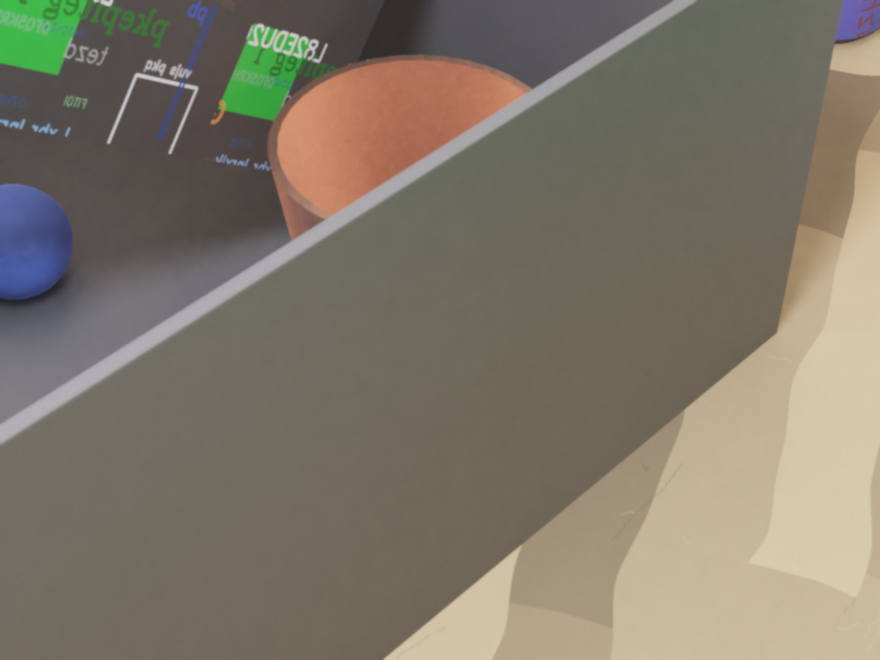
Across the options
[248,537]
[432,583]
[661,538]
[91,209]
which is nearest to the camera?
[248,537]

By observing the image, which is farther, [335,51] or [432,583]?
[335,51]

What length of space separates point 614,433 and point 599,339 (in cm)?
5.1

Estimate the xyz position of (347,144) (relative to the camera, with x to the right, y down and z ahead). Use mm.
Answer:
(-30, -61, 554)

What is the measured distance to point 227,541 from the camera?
0.398m

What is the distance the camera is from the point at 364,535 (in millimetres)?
445

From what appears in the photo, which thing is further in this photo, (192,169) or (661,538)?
(192,169)

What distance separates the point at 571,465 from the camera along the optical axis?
519 mm

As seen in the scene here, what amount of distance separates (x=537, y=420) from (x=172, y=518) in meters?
0.141

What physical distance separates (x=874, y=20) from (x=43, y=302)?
0.359 m

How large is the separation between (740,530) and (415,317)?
0.545 feet

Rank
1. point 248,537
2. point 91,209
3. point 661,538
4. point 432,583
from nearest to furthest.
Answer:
point 248,537
point 432,583
point 661,538
point 91,209

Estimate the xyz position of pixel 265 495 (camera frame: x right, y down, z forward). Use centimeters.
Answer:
(-4.1, 3.9, 40.0)

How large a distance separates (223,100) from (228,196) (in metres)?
0.115

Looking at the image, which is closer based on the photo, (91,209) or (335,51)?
(335,51)

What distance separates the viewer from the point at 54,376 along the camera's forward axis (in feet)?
1.863

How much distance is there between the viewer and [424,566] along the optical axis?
480 millimetres

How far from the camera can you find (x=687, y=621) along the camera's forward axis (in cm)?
50.1

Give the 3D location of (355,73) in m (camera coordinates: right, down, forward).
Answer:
(-0.027, -0.082, 0.542)

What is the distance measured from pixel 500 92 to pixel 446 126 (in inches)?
1.01

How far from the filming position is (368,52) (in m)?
0.672

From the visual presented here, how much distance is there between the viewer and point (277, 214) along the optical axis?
628mm

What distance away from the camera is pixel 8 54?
44.5 centimetres
